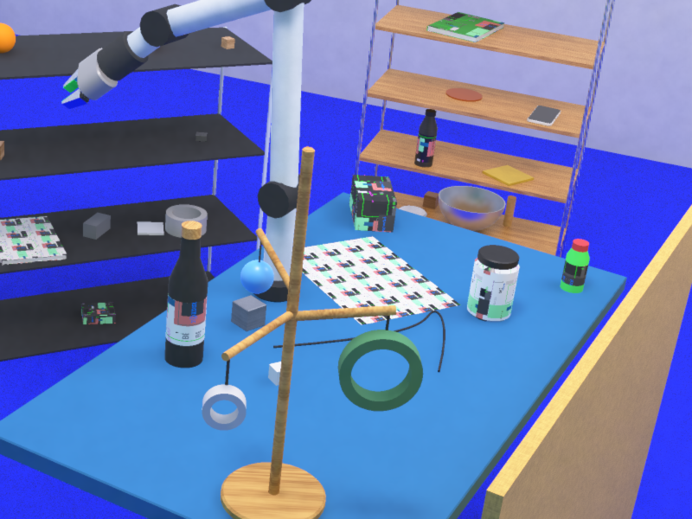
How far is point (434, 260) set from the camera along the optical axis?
2384 millimetres

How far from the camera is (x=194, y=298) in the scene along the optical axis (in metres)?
1.888

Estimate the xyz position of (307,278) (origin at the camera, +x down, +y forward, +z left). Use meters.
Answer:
(0.034, 2.260, 0.070)

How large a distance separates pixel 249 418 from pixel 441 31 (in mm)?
1791

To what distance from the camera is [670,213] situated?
4.459 metres

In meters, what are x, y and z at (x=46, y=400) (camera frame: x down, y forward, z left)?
(0.205, 1.818, 0.436)

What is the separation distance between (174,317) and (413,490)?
461 mm

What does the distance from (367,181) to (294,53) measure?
575mm

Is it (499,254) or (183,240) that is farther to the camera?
(499,254)

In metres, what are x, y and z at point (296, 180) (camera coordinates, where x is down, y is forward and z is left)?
(-0.133, 2.093, 0.083)

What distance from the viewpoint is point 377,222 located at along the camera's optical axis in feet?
8.093

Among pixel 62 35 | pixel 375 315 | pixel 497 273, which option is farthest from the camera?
pixel 62 35

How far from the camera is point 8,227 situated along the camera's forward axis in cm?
318.5

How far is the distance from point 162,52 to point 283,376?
1.685 metres

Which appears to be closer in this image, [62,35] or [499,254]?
[499,254]

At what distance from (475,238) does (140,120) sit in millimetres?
1199

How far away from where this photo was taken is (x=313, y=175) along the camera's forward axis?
441.6 centimetres

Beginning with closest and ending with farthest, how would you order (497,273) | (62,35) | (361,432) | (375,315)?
(375,315) → (361,432) → (497,273) → (62,35)

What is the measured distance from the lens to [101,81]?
7.207 ft

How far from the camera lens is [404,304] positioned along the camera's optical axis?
2207 millimetres

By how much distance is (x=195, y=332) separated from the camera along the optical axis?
6.286 ft

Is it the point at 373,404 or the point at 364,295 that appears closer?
the point at 373,404

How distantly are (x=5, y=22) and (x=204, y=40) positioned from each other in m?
2.604
